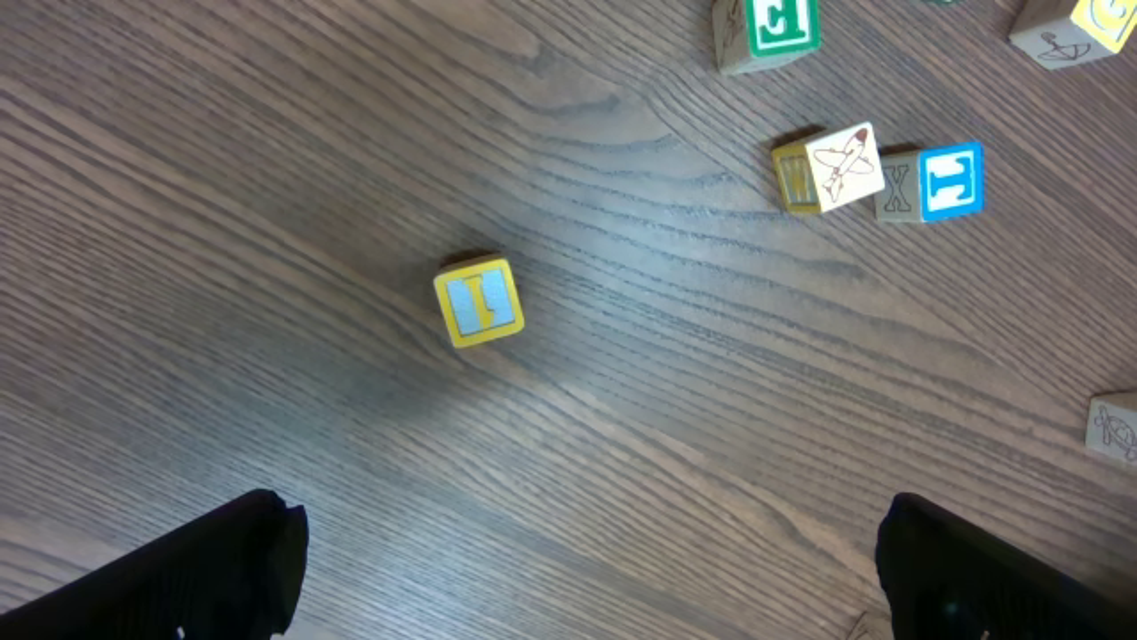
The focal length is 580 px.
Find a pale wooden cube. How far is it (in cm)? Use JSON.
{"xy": [1111, 425], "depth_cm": 30.3}
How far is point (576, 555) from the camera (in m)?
0.287
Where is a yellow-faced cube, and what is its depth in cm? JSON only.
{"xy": [475, 290], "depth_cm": 22.4}
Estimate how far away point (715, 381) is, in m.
0.280
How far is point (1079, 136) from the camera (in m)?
0.283
